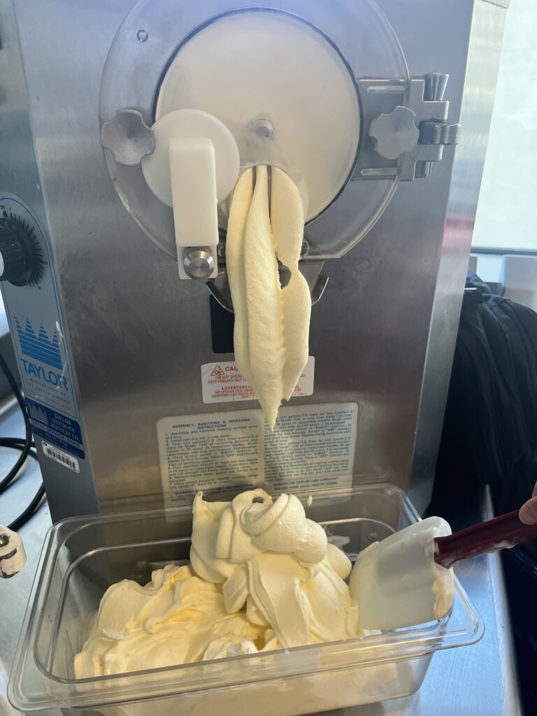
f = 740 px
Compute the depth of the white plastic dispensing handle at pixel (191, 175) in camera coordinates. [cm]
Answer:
Maybe 52.9 cm.
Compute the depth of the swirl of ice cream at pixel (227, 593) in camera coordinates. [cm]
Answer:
Maybe 68.5 cm.
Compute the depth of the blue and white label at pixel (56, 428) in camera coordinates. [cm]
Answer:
Maybe 69.3 cm.
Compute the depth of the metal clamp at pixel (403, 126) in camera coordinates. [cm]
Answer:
Maybe 56.3 cm.
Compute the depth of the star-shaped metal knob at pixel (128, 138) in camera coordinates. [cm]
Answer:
Maybe 54.7 cm.
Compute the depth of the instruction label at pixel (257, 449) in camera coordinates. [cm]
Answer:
Maybe 71.7 cm.
